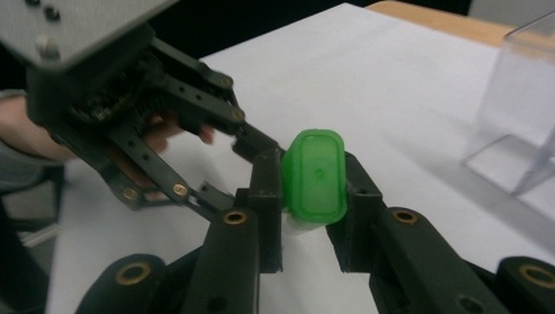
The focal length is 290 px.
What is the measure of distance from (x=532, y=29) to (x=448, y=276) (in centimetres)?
17.9

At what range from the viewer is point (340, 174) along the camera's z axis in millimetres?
83

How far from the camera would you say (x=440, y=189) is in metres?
0.212

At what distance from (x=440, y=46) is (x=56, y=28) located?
39.4cm

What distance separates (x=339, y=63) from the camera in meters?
0.373

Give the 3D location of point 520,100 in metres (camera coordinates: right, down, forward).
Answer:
(0.142, -0.033, 0.165)

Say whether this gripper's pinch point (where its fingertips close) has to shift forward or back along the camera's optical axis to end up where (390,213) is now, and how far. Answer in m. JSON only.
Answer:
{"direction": "back", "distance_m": 0.039}

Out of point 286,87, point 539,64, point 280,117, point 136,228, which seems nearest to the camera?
point 539,64

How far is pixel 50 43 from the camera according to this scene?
0.107m

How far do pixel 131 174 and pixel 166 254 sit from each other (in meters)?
0.097

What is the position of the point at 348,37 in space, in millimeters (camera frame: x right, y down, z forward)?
(107, -178, 423)

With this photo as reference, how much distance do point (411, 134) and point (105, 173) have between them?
9.46 inches

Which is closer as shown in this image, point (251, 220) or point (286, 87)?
point (251, 220)

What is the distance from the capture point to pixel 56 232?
10.00 inches

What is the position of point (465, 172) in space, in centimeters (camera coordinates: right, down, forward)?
(14.5, 1.2, 21.8)

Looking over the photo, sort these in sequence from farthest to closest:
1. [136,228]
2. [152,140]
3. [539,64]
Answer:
[136,228] > [152,140] > [539,64]

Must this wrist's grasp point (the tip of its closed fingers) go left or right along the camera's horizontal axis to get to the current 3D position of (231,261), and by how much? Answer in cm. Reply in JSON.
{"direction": "left", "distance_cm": 1.8}

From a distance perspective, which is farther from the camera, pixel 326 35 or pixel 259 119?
pixel 326 35

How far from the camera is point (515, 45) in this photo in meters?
0.154

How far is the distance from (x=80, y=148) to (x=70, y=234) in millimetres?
159

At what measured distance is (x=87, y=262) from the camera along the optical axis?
0.224m

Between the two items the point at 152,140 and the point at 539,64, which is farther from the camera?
the point at 152,140

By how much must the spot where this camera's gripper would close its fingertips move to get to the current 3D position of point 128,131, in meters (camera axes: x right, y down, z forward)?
(-0.085, -0.019, 0.033)

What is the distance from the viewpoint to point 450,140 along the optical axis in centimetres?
24.4

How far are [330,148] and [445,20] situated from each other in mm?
496

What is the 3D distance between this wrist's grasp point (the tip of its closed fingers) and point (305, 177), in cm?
3.0

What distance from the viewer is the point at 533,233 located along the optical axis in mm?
177
